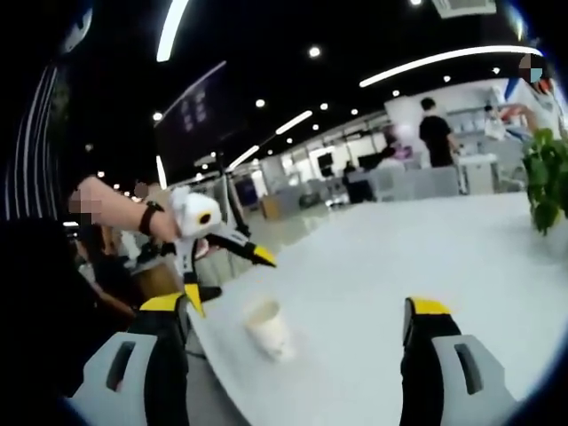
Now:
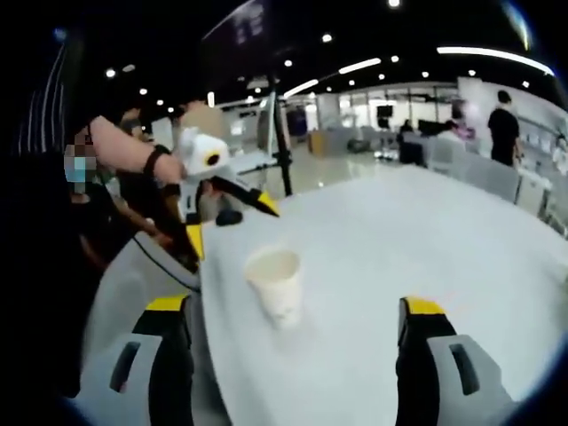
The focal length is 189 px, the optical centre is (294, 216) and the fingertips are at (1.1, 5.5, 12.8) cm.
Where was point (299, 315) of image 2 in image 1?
[292, 349]
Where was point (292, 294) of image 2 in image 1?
[280, 329]
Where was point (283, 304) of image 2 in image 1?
[277, 340]
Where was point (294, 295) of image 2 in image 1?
[281, 330]
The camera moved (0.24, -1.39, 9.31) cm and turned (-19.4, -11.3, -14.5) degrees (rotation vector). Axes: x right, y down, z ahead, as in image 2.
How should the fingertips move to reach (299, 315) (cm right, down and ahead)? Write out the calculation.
Match in image 1: (292, 349)
Lens distortion: too large to triangulate
Depth ~ 24.4 cm
Right of the camera ~ 0.8 cm
Down from the camera ~ 14.2 cm
Offset = (right, down, depth) - fingertips = (0.8, 14.2, 24.4) - (1.1, 5.5, 12.8) = (-0.3, 8.7, 11.6) cm
Between the fingers? no
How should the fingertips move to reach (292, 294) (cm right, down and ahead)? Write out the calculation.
Match in image 1: (280, 329)
Lens distortion: too large to triangulate
Depth ~ 21.0 cm
Right of the camera ~ -0.2 cm
Down from the camera ~ 9.3 cm
Offset = (right, down, depth) - fingertips = (-0.2, 9.3, 21.0) - (1.1, 5.5, 12.8) = (-1.3, 3.8, 8.2) cm
Between the fingers? no
